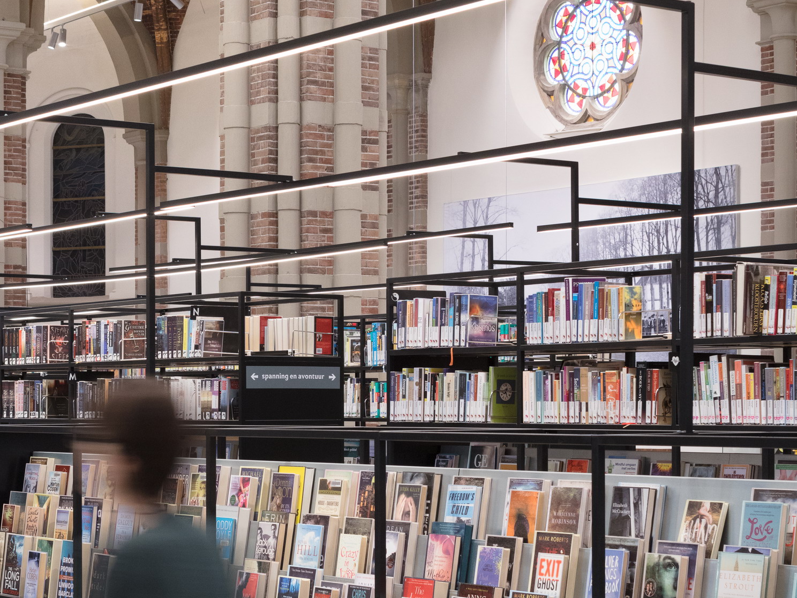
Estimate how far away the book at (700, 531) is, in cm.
369.1
